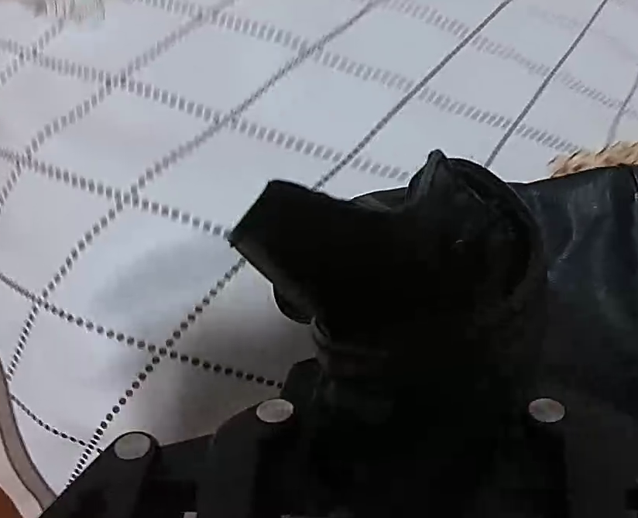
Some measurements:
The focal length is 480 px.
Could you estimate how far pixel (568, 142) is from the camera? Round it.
24 centimetres
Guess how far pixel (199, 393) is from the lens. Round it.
18 centimetres
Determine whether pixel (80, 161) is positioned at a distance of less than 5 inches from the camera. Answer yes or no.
no
